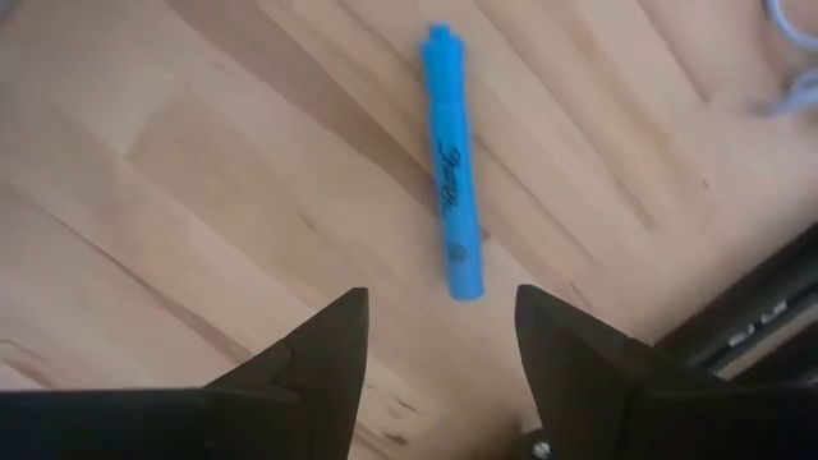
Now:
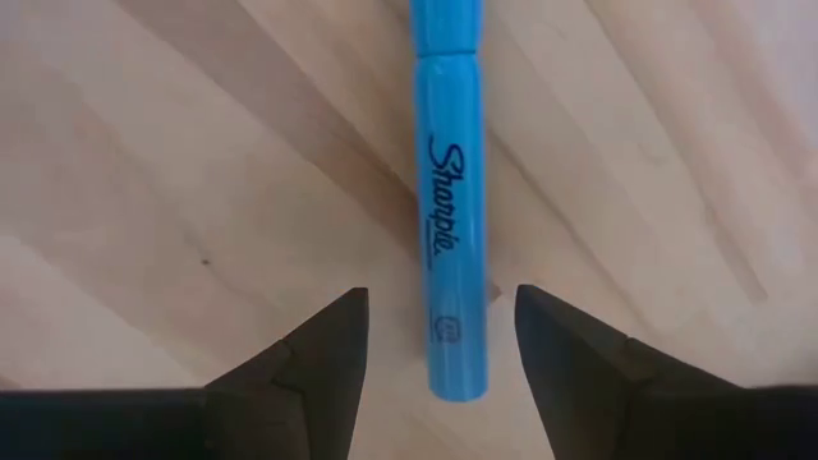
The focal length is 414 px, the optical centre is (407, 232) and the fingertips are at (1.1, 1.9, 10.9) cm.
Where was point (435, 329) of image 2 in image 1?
[451, 255]
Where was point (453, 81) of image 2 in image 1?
[450, 114]
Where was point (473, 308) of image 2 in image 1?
[473, 241]
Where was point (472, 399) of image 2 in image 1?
[476, 298]
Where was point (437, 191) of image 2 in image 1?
[446, 173]
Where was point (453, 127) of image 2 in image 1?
[452, 138]
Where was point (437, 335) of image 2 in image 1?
[453, 258]
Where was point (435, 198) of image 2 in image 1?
[445, 177]
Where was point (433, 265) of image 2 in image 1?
[447, 216]
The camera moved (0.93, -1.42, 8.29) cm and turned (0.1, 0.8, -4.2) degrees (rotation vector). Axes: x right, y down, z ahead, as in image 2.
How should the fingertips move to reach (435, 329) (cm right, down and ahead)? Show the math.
In image 1: (451, 255)
Lens distortion: small
Corrected for the turn = (451, 255) rotated by (-0.1, -0.8, 4.2) degrees = (443, 259)
Shift in y = 259 - 329 = -70 px
Pixels from centre = 259 - 232 = 27 px
Depth = (focal length * move down - pixels from centre * move ahead) / shift = (414 * (-1.42) - 27 * 8.29) / (-70) = (-587.88 - 223.83) / (-70) = -811.71 / (-70) = 11.6 cm
Right of the camera = (x - centre x) * depth / focal length = (435 - 407) * 11.6 / 414 = 0.8 cm
Down from the camera = (y - centre y) * depth / focal length = (329 - 232) * 11.6 / 414 = 2.7 cm
From the fingertips = (right, down, depth) - fingertips = (0.8, 2.7, 11.6) - (1.1, 1.9, 10.9) = (-0.3, 0.8, 0.7) cm
If I closed now, would that point be between the fingertips? maybe
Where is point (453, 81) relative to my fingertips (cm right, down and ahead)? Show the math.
In image 1: (450, 114)
Lens distortion: small
Corrected for the turn = (450, 114) rotated by (-0.1, -0.8, 4.2) degrees = (453, 118)
Shift in y = 118 - 81 = 37 px
Pixels from centre = 118 - 232 = -114 px
Depth = (focal length * move down - pixels from centre * move ahead) / shift = (414 * (-1.42) - (-114) * 8.29) / 37 = (-587.88 - (-945.06)) / 37 = 357.18 / 37 = 9.7 cm
Right of the camera = (x - centre x) * depth / focal length = (453 - 407) * 9.7 / 414 = 1.1 cm
Down from the camera = (y - centre y) * depth / focal length = (81 - 232) * 9.7 / 414 = -3.5 cm
From the fingertips = (right, down, depth) - fingertips = (1.1, -3.5, 9.7) - (1.1, 1.9, 10.9) = (0.0, -5.4, -1.2) cm
If I closed now, would that point be between the fingertips? no
